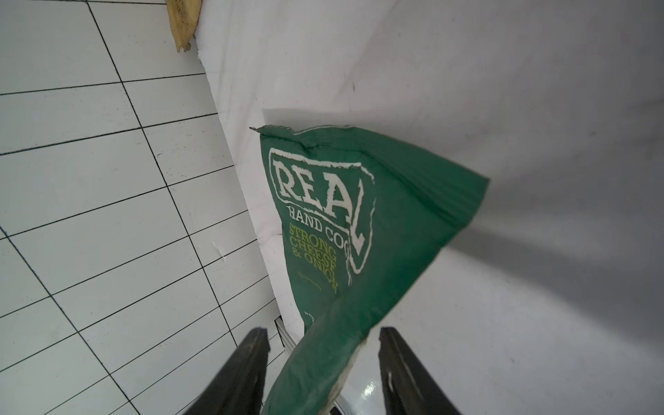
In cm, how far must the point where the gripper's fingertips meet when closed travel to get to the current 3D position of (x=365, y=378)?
18.4

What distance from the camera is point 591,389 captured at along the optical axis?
0.261 feet

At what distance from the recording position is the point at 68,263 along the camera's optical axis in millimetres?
313

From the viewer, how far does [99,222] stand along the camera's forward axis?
0.324 metres

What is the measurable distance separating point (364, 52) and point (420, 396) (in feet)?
0.398

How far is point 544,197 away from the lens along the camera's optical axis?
72mm

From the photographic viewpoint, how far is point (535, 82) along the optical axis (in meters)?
0.065

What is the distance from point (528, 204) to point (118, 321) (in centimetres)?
50.1

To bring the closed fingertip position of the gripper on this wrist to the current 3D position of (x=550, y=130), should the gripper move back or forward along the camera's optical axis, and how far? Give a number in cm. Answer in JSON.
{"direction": "back", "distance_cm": 2.9}

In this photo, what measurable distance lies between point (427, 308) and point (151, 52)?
44.0 cm

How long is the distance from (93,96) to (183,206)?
0.560 ft

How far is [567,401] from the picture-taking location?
0.285 ft

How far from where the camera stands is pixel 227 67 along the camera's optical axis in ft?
0.821

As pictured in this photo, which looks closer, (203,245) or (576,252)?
(576,252)

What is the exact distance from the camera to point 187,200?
1.259 feet

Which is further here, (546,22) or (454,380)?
(454,380)

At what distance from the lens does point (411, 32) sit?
8.7 cm

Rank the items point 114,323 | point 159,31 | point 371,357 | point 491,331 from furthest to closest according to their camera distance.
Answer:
point 114,323
point 159,31
point 371,357
point 491,331

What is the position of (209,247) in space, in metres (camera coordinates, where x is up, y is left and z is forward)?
(-0.066, 0.203, 0.417)

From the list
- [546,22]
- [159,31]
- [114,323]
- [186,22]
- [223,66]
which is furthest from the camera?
[114,323]

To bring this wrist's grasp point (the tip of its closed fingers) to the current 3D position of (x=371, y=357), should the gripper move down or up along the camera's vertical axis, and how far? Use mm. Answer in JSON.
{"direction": "down", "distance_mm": 75}

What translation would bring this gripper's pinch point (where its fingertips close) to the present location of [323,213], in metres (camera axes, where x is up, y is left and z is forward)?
(0.047, 0.001, 0.063)

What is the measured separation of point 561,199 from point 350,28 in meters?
0.103

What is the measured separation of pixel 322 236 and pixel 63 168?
36.0cm

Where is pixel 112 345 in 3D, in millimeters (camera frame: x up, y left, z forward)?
(-198, 323, 356)

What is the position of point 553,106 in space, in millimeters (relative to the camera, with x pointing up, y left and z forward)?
(26, -63, 64)

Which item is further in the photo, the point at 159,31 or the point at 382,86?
the point at 159,31
